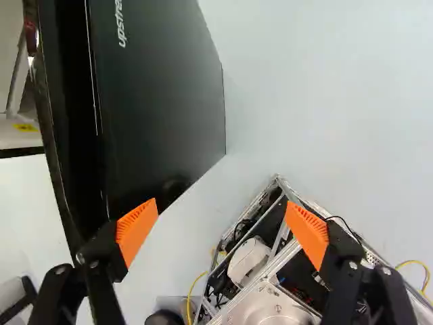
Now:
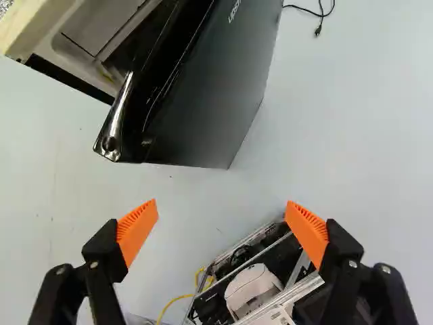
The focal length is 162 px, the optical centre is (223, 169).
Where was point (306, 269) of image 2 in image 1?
[285, 239]
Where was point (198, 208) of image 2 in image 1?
[193, 197]
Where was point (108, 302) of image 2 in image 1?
on the gripper
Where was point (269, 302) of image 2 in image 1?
[257, 276]
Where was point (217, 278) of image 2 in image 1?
[226, 253]
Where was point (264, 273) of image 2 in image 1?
[256, 246]
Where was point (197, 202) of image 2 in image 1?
[190, 192]
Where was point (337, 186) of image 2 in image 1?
[320, 138]
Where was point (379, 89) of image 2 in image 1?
[345, 15]
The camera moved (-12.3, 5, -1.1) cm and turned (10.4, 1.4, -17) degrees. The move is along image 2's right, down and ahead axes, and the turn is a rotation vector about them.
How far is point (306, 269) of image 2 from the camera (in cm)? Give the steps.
Same point in image 1: (285, 239)
Lens distortion: small
With the camera's turn undone = (285, 239) rotated by (-10.4, -1.4, 17) degrees = (257, 293)
Parallax in x = 257 - 306 = -49 px
Pixels from centre = 257 - 223 = 34 px
Depth = (focal length * move right - pixels from centre * move ahead) / parallax = (162 * (-12.3) - 34 * (-1.1)) / (-49) = (-1992.6 - (-37.4)) / (-49) = -1955.2 / (-49) = 39.9 cm
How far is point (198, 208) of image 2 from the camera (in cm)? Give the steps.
Same point in image 1: (193, 197)
Lens distortion: small
With the camera's turn undone = (193, 197) rotated by (-10.4, -1.4, 17) degrees = (176, 217)
Parallax in x = 176 - 198 = -22 px
Pixels from centre = 176 - 223 = -47 px
Depth = (focal length * move right - pixels from centre * move ahead) / parallax = (162 * (-12.3) - (-47) * (-1.1)) / (-22) = (-1992.6 - 51.7) / (-22) = -2044.3 / (-22) = 92.9 cm
